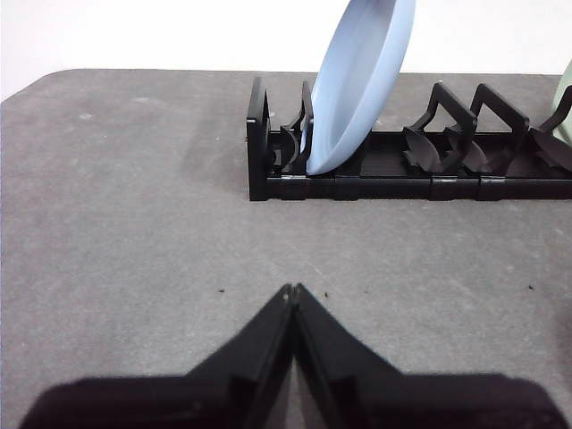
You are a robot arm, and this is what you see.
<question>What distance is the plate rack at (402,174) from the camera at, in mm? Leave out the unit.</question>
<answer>417</answer>
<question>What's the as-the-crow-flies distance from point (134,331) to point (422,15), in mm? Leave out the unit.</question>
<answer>666</answer>
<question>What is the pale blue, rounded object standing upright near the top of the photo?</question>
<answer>It looks like a pale blue plate.</answer>
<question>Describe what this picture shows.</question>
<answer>A light blue plate stands in a black rack on a grey, speckled surface, with part of a pale green object at the right edge and a dark gripper in the foreground.</answer>
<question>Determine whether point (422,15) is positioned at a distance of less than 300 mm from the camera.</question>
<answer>No.</answer>
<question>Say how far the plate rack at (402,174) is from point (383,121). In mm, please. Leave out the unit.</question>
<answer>152</answer>
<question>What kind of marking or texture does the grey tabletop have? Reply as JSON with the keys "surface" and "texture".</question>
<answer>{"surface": "grey tabletop", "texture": "speckled with small dark spots"}</answer>
